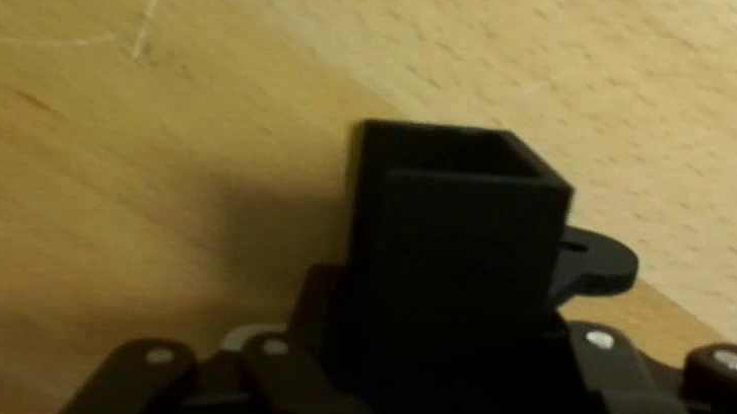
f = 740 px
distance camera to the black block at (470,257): 13.2 cm
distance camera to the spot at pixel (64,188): 14.3 cm
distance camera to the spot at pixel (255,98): 14.5 cm
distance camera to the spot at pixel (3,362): 15.4 cm
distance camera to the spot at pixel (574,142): 16.4 cm
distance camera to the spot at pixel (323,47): 14.4 cm
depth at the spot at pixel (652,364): 13.5 cm
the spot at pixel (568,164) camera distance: 16.6 cm
